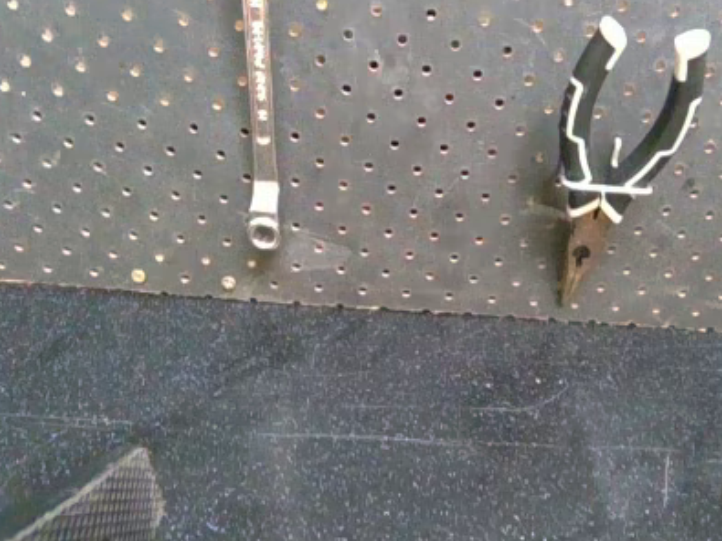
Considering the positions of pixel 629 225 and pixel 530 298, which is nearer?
pixel 629 225

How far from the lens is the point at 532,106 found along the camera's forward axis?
29.2 cm

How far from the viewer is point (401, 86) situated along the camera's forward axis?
29.3 centimetres

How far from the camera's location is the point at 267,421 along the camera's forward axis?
0.288 metres

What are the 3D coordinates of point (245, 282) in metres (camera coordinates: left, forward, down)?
(0.066, 0.356, 0.007)

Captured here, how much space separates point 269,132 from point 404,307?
5.04 inches

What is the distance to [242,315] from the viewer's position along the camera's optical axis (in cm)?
35.0

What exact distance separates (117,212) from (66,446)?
127mm

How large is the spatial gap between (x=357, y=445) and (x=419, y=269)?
0.364 feet

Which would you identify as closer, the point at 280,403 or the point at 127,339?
the point at 280,403

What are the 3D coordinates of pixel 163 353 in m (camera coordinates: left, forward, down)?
(0.102, 0.323, 0.043)

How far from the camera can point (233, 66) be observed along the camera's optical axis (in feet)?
0.967

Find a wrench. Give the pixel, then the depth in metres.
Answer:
(260, 95), 0.296 metres

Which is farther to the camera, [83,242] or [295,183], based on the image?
[83,242]

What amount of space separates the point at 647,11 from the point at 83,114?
282mm

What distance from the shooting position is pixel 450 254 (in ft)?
1.107

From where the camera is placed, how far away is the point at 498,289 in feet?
1.139

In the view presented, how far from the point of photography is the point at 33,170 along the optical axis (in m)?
0.330
